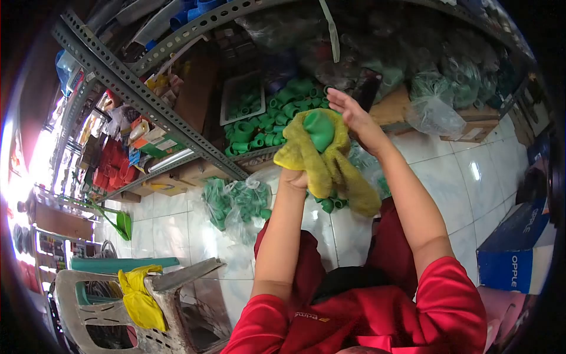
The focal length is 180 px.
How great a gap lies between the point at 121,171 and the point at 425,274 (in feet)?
3.88

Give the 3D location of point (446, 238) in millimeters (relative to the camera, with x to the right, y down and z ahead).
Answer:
(290, 103, 220)

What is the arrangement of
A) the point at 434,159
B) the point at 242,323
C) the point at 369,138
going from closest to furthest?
1. the point at 242,323
2. the point at 369,138
3. the point at 434,159

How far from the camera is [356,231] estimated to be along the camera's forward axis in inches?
29.37

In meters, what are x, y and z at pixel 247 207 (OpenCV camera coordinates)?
(-0.184, 0.123, 0.844)

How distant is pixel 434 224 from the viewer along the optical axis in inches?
8.85

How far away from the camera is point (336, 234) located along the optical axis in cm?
77.5

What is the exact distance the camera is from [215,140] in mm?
692

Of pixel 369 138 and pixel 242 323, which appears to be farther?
pixel 369 138

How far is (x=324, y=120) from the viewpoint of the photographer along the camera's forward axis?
28.5cm

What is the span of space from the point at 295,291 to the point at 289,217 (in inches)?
7.57

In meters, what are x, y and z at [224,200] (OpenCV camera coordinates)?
(-0.298, 0.092, 0.838)

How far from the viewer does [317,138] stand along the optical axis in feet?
0.95

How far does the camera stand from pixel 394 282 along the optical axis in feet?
1.09

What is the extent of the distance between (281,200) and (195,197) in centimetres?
74.5

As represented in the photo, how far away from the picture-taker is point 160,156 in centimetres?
67.3

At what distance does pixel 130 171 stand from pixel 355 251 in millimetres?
1144

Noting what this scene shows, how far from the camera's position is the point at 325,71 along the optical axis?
22.79 inches

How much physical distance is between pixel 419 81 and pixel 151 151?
1.13 m

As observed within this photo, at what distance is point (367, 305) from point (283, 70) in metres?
0.76

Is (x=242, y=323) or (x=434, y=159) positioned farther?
(x=434, y=159)

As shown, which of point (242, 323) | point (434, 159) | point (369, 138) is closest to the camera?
point (242, 323)
